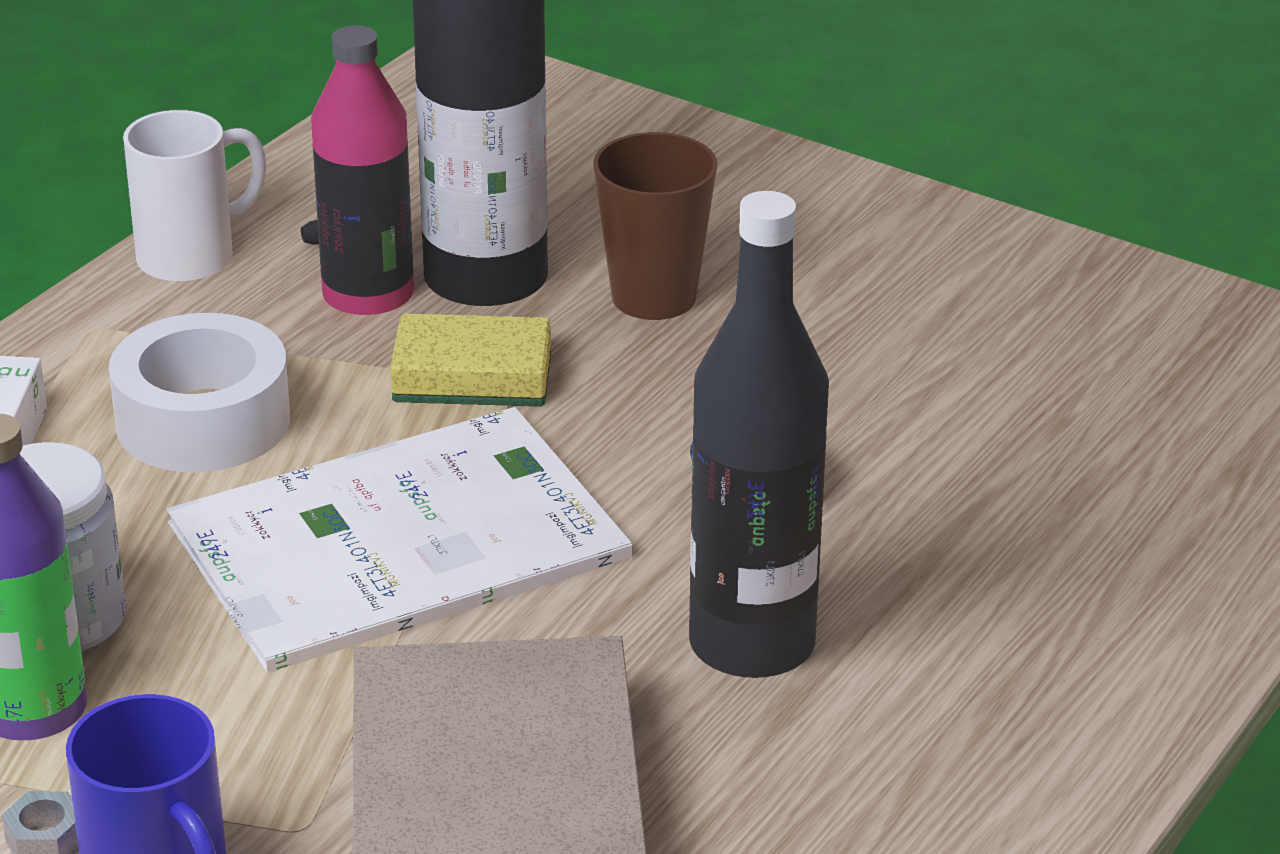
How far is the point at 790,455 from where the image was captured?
66.40 inches

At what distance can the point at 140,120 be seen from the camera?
211.1cm

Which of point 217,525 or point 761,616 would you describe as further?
point 217,525

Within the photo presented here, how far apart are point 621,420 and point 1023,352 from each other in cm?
28.6

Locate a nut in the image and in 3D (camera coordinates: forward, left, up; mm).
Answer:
(41, 816), at (1662, 330, -215)

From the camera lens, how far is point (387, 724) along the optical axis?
167.3 cm

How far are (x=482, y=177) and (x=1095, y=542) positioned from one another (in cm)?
48.5

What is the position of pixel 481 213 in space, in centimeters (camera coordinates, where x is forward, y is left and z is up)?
(205.7, 10.8, 14.6)

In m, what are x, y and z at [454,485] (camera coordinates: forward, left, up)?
(1.909, 0.117, -0.037)

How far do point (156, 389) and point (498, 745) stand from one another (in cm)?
40.7

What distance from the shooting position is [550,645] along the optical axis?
1.730 meters

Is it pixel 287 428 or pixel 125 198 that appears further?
pixel 125 198

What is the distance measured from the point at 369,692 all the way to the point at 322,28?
2.138 metres

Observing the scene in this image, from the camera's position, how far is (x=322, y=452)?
1.956 meters

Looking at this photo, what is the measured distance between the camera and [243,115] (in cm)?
354.2

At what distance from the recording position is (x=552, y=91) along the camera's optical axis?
92.61 inches

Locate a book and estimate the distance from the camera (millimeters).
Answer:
[395, 537], 1865 millimeters

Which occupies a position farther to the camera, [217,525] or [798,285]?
[798,285]

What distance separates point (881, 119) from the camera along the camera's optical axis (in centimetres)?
354.4
